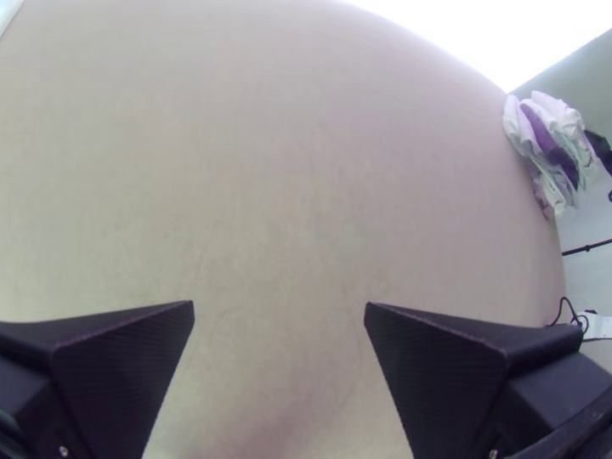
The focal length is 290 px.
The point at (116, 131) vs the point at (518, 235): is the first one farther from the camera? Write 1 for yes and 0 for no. 0
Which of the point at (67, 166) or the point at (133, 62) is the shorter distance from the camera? The point at (67, 166)
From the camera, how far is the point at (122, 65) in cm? 21.5 cm
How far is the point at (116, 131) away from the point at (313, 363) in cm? 25.9 cm
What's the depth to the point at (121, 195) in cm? 19.3 cm
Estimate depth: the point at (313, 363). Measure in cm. 22.7 cm
